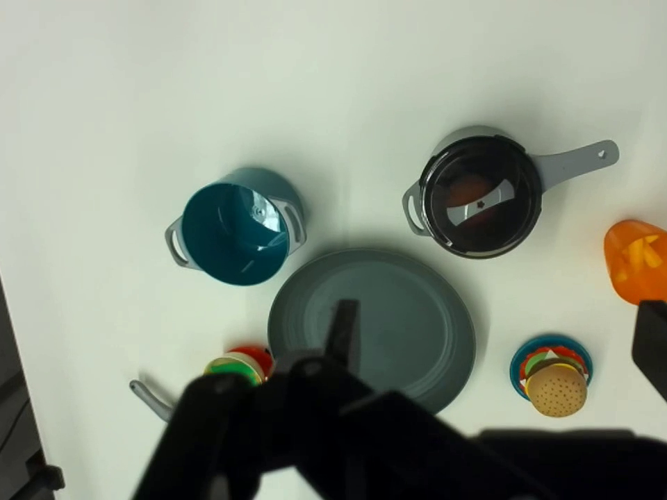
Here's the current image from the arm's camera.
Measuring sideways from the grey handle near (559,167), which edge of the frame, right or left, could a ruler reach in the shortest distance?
right
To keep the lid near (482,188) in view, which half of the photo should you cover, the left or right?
left
